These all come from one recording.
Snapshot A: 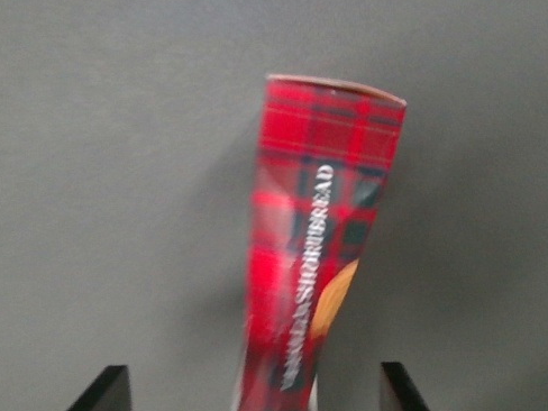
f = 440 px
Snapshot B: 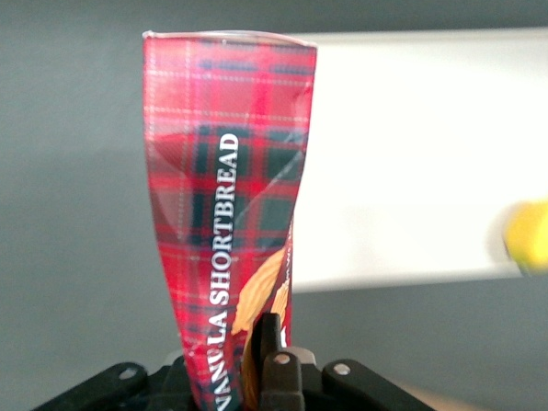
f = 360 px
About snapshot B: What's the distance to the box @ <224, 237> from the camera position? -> About 8.5 cm.
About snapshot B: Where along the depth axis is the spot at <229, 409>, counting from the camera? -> It's 9.5 cm away.
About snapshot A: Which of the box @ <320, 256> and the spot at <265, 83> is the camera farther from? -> The spot at <265, 83>, by depth.
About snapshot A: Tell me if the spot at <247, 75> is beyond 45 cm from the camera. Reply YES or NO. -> NO
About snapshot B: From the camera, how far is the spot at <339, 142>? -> I'd estimate 38.4 cm.
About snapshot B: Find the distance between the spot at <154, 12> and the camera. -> The camera is 34.7 cm from the spot at <154, 12>.
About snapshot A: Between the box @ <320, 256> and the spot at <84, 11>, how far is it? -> Best guess: 16.7 cm.
